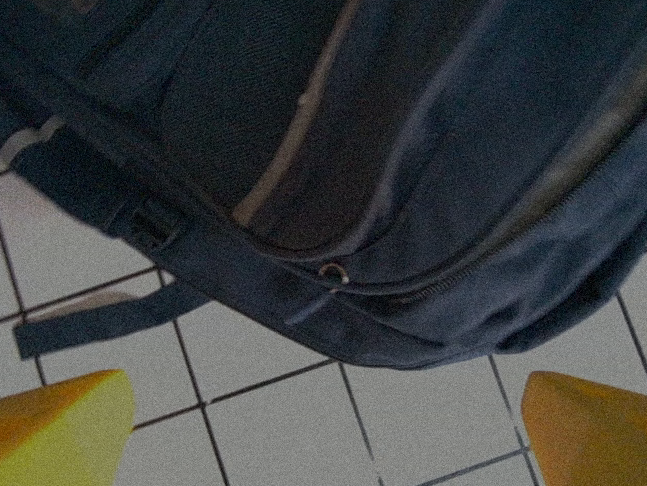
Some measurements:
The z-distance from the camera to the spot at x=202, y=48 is 22.5 centimeters.
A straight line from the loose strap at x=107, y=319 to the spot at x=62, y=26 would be 18.4 centimeters long.
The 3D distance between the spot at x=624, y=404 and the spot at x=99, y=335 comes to 29.4 centimeters.
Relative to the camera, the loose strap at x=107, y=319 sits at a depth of 27.7 centimeters.
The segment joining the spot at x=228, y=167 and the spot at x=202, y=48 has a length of 7.1 centimeters.
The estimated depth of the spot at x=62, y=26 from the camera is 23.2 centimeters.
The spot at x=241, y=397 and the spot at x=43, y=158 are 19.4 centimeters apart.
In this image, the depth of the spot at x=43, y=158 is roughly 23.5 centimeters.
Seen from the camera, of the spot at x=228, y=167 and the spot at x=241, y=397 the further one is the spot at x=241, y=397.
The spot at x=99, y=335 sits 27.7 centimeters from the camera.
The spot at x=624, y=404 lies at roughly 7.5 centimeters from the camera.
